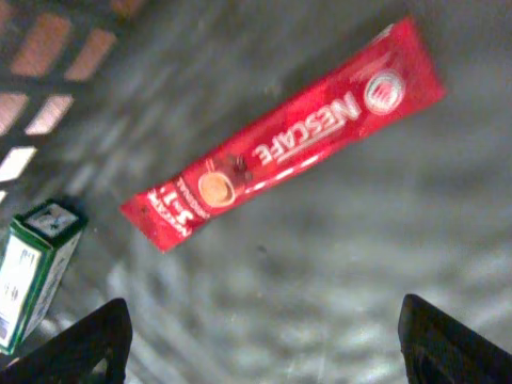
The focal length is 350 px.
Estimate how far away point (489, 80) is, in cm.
13.6
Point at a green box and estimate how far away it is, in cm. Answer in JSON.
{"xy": [45, 230], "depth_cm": 17.7}
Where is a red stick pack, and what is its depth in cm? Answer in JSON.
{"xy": [384, 85], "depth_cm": 13.6}
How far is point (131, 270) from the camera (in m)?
0.207
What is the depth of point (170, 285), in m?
0.204
